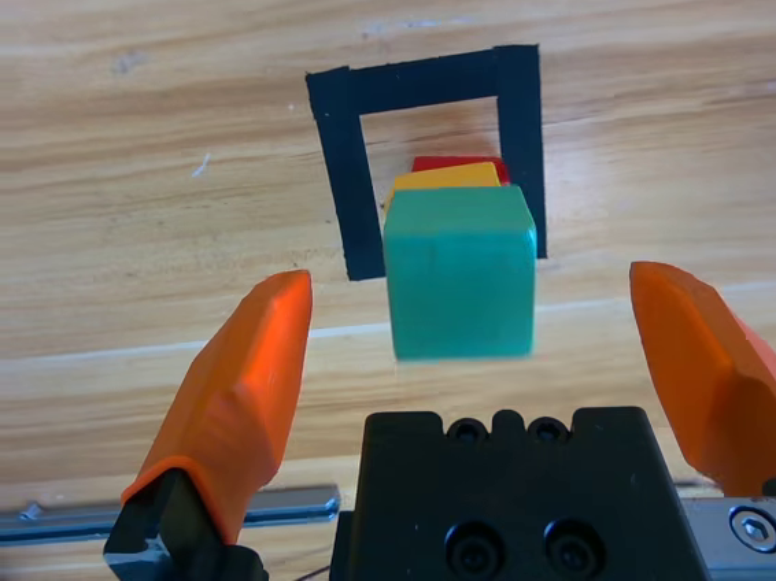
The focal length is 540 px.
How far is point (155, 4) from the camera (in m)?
0.22
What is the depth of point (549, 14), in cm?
22.5
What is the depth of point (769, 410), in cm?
8.7
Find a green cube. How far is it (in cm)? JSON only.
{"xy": [458, 244], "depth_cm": 13.8}
